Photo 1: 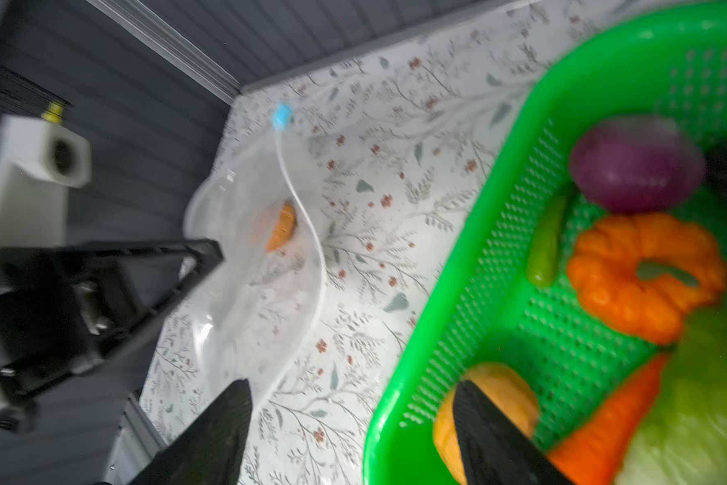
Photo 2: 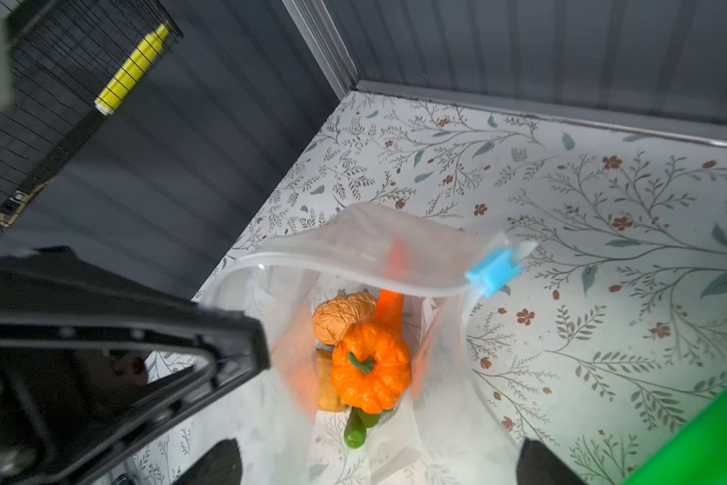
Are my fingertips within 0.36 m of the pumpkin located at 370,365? yep
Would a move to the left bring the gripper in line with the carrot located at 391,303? nope
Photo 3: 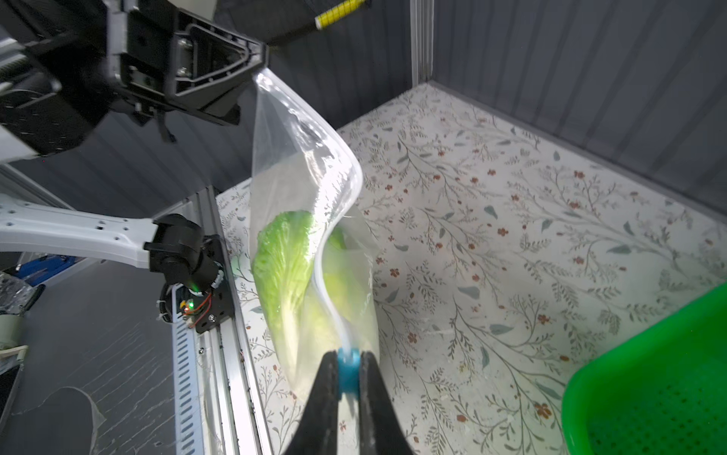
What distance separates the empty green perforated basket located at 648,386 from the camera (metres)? 0.287 m
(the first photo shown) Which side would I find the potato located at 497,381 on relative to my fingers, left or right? right
